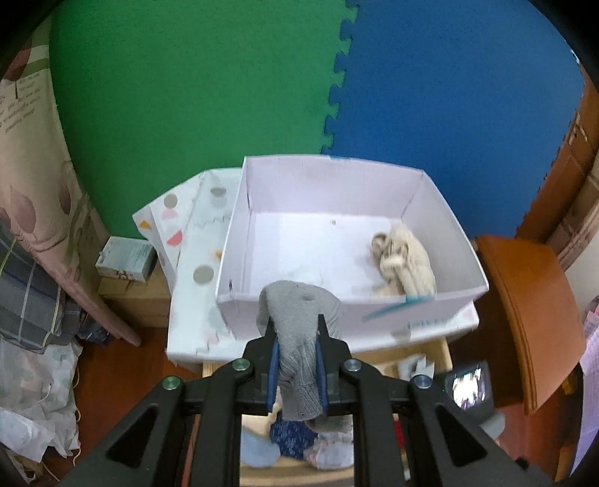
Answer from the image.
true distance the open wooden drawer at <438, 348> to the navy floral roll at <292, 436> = 11.9 in.
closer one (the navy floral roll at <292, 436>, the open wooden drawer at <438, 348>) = The navy floral roll.
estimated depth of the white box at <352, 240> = 14.9 in.
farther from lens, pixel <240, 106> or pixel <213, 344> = Pixel <240, 106>.
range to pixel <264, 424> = 12.5 in.
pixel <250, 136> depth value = 17.7 in.
